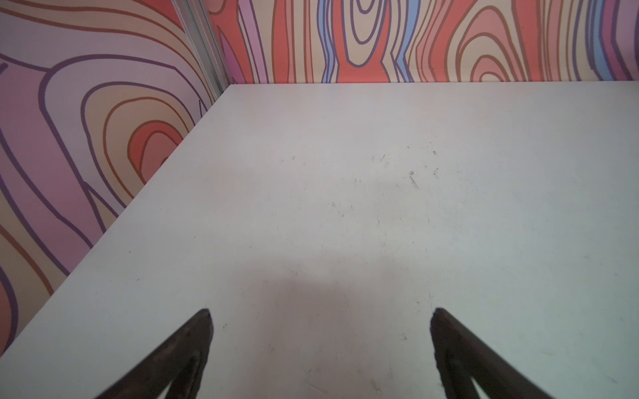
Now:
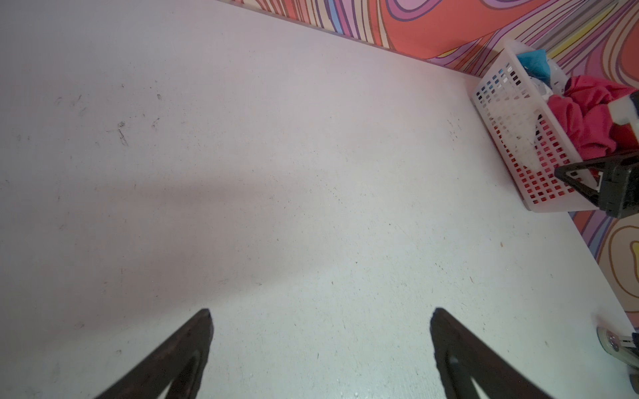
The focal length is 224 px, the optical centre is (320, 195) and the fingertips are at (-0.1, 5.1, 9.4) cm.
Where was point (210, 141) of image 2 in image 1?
[487, 187]
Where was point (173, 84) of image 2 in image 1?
[443, 143]
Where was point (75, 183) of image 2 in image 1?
[387, 212]
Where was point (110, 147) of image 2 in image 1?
[406, 189]
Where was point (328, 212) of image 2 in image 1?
out of view
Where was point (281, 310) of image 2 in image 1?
out of view
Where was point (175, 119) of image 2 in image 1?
[451, 168]
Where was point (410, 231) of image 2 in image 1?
out of view
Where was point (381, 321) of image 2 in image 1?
out of view
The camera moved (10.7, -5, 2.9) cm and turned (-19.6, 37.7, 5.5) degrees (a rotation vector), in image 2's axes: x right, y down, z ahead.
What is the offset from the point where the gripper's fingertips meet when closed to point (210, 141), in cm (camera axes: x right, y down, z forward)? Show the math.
In image 1: (487, 187)
Lens distortion: small
Without the rotation = (487, 187) rotated by (19.6, -37.7, -5.5) degrees = (315, 106)
Shift in x = 315 - 210 = 105 px
Pixels from centre = 315 - 320 = -5 px
Depth = (focal length · move right - pixels from centre · move ahead) / shift = (224 · 10.7 - (-5) · 2.9) / 105 = (2396.8 - (-14.5)) / 105 = 2411.3 / 105 = 23.0 cm
Right of the camera ≈ -11.4 cm
Down from the camera ≈ -5.2 cm
From the fingertips = (right, down, depth) - fingertips = (-11.4, -5.2, 23.0) - (-0.1, 5.1, 9.4) = (-11.3, -10.3, 13.6) cm
If I closed now, would that point be between the fingertips? no
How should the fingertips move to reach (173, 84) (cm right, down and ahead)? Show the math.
In image 1: (443, 143)
Lens distortion: small
Without the rotation = (443, 143) rotated by (19.6, -37.7, -5.5) degrees = (280, 56)
Shift in x = 280 - 173 = 107 px
Pixels from centre = 280 - 320 = -40 px
Depth = (focal length · move right - pixels from centre · move ahead) / shift = (224 · 10.7 - (-40) · 2.9) / 107 = (2396.8 - (-116)) / 107 = 2512.8 / 107 = 23.5 cm
Right of the camera ≈ -15.5 cm
Down from the camera ≈ -11.0 cm
From the fingertips = (right, down, depth) - fingertips = (-15.5, -11.0, 23.5) - (-0.1, 5.1, 9.4) = (-15.4, -16.1, 14.1) cm
If I closed now, would that point be between the fingertips? no
